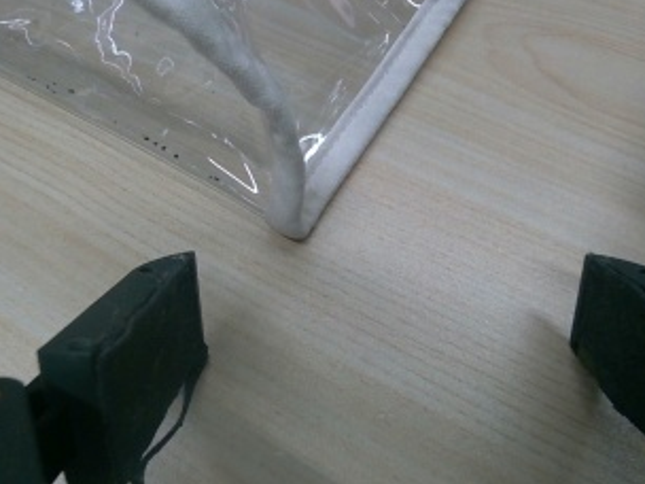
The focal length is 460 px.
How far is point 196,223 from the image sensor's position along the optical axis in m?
0.121

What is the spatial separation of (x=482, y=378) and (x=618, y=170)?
0.237 ft

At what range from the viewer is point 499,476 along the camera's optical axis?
8.9cm

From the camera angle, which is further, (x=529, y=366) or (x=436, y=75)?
(x=436, y=75)

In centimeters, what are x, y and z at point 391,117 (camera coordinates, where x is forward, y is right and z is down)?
(13.6, 2.1, -3.7)

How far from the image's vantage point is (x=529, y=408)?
0.095 meters

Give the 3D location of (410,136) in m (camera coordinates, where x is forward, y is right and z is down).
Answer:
(0.132, 0.025, -0.030)

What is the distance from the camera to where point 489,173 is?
0.124 m

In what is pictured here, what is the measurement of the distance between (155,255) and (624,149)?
13.1 centimetres

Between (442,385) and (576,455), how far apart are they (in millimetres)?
29

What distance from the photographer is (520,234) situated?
115mm

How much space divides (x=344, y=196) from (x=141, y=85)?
0.076 metres

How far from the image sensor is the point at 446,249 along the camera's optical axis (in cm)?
11.4

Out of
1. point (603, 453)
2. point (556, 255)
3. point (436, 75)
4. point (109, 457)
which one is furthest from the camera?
point (436, 75)

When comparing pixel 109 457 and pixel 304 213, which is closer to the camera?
pixel 109 457

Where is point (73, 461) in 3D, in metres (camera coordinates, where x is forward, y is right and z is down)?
(0.062, -0.033, 0.029)

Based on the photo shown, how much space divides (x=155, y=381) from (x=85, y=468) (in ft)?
0.047

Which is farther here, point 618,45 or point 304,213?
point 618,45

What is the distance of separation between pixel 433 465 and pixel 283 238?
0.204 feet

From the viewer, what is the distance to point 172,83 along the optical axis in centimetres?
14.6

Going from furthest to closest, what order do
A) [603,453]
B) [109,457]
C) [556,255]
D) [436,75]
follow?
[436,75], [556,255], [603,453], [109,457]

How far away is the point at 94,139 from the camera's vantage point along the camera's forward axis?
13.7cm

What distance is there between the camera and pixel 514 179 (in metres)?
0.123
